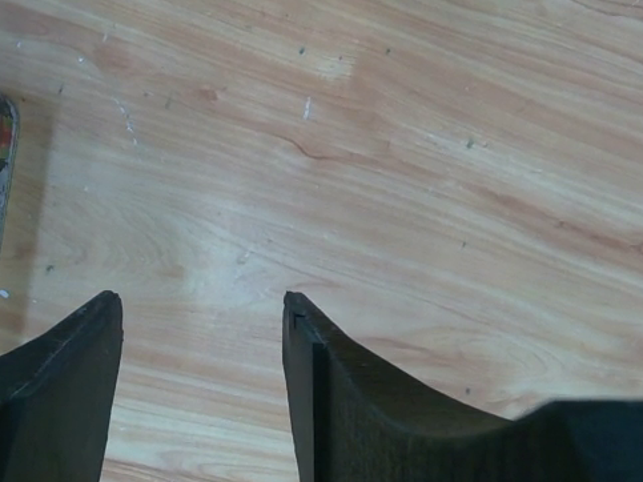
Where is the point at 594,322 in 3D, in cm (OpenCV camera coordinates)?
(15.3, 4.6, 35.6)

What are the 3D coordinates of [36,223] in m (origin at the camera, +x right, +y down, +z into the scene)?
(-0.138, -0.009, 0.259)

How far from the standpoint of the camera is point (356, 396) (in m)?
0.082

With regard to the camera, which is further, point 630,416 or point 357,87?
point 357,87

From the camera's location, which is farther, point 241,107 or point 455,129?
point 455,129

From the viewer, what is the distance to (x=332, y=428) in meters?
0.087

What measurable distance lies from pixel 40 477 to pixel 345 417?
46 millimetres

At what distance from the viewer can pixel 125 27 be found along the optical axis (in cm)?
26.4

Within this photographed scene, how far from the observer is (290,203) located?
296mm

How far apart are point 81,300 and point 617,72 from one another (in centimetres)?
31.4

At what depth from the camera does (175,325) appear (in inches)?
11.20

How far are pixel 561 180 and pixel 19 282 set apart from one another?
294mm

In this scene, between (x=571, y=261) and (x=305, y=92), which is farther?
(x=571, y=261)

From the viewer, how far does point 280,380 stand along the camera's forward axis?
0.996ft

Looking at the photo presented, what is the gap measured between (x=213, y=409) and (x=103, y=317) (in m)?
0.189

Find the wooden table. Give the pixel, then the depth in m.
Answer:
[465, 184], 0.324 m

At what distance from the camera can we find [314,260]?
0.995ft

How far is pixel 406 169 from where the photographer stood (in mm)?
313
